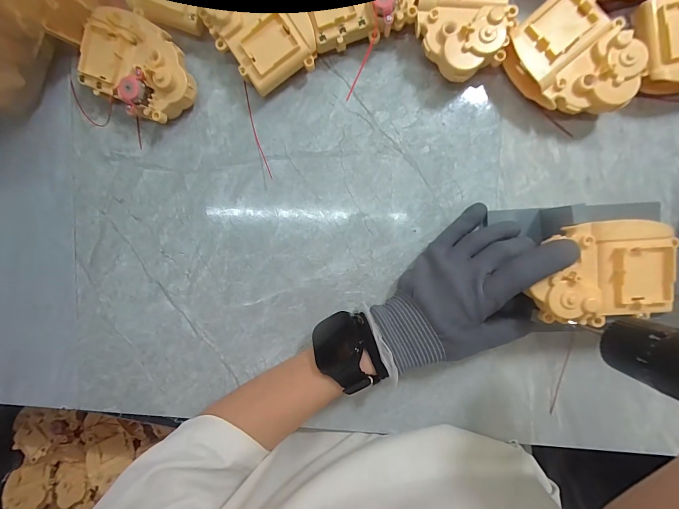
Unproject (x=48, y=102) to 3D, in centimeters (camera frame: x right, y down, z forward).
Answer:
(-28.0, -14.6, 30.2)

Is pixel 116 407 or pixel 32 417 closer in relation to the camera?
pixel 116 407

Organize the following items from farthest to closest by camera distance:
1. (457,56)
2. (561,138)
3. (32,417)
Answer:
(32,417), (561,138), (457,56)

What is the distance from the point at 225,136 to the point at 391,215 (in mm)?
172

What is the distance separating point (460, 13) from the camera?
0.866ft

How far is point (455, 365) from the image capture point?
0.31 m

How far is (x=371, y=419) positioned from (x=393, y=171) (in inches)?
9.24

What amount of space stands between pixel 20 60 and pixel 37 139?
67 millimetres

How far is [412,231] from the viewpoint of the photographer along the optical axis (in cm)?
30.2

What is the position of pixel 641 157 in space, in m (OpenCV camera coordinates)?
(0.258, -0.083, 0.292)

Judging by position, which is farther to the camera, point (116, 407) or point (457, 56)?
point (116, 407)

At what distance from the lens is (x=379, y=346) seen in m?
0.25

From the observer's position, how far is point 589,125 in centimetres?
29.2

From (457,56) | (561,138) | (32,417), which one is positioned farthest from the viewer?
(32,417)

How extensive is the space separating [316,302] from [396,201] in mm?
120

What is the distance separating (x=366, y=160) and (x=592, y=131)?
19.4 cm

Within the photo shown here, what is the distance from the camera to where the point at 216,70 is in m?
0.30

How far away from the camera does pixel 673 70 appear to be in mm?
260

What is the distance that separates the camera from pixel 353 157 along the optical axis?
0.983 ft

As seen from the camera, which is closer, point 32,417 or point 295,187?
point 295,187

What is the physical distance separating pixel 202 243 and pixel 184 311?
0.07m

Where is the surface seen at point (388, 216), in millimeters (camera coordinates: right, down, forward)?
(44, -34, 301)

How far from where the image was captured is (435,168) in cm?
29.8
